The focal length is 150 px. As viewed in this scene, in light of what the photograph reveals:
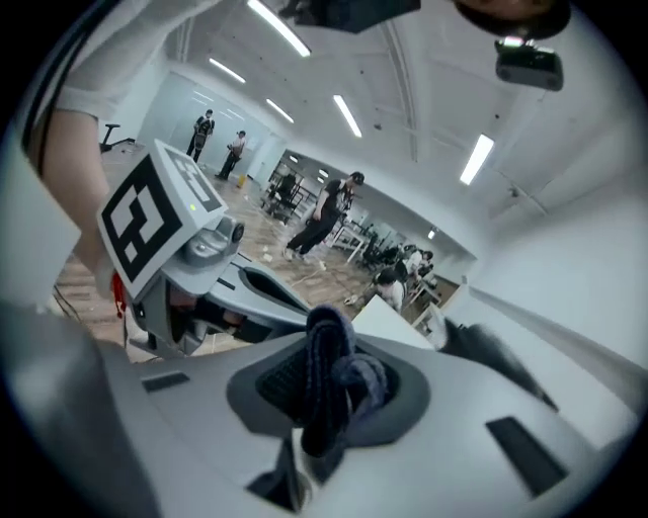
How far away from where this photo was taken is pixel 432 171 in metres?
3.335

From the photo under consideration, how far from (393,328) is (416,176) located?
4542mm

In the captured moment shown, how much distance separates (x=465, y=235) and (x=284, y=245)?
166.07 inches

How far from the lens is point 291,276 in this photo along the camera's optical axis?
1.907 metres

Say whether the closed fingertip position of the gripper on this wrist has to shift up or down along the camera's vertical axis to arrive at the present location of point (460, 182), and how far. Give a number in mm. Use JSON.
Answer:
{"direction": "up", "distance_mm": 1929}

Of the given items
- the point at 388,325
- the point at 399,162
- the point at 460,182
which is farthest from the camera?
the point at 399,162

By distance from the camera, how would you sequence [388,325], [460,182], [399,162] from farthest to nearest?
[399,162] > [460,182] > [388,325]

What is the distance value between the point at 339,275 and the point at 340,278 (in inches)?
4.97

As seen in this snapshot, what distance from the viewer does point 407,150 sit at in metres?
3.420

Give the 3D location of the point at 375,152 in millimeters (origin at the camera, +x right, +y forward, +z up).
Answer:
(1442, 4025, 3237)

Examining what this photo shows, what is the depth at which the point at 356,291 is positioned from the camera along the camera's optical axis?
2.751 meters

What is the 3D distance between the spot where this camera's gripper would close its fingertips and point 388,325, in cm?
50.9

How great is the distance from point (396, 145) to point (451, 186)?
1888mm

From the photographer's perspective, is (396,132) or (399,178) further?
(399,178)

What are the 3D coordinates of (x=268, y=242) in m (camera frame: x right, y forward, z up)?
(-0.952, 2.361, 0.251)

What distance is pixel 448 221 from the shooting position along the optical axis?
3260 millimetres

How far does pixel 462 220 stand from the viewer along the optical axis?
3.060 meters

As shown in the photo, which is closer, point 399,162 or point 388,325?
point 388,325

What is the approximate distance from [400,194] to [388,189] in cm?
38.2

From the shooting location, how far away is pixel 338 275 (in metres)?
2.905

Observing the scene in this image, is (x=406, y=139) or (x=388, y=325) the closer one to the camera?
(x=388, y=325)

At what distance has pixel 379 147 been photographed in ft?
12.882

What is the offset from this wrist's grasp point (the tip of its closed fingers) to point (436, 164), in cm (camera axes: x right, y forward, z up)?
(277.5, 293.3, 243.4)

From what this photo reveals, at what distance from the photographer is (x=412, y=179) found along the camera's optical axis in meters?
3.663

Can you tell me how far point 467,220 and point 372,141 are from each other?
3.560m

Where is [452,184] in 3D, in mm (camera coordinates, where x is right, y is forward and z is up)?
(3239, 3114, 1916)
